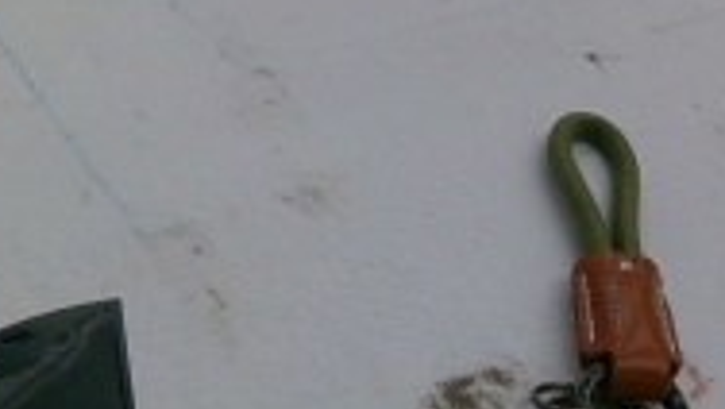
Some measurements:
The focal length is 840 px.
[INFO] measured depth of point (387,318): 19.4 centimeters.
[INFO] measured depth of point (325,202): 22.0 centimeters.
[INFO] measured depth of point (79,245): 20.0 centimeters.
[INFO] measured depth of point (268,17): 28.1 centimeters.
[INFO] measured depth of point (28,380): 7.4 centimeters.
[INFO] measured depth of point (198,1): 28.3 centimeters.
